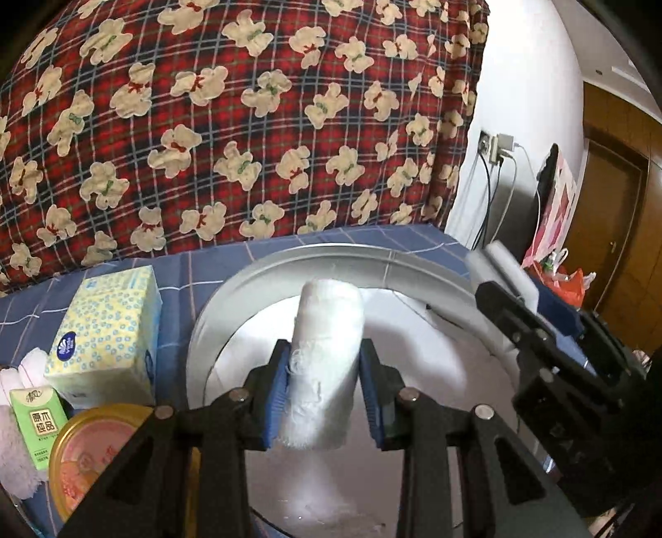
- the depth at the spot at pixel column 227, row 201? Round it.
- 35 centimetres.
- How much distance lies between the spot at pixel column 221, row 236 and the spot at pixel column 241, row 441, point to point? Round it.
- 37 centimetres.
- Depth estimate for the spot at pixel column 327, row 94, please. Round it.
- 32 centimetres.
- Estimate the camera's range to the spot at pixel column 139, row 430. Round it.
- 5 centimetres.
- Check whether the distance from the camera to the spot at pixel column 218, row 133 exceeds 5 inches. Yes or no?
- Yes.
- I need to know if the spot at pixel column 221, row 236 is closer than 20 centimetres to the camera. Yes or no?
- No.
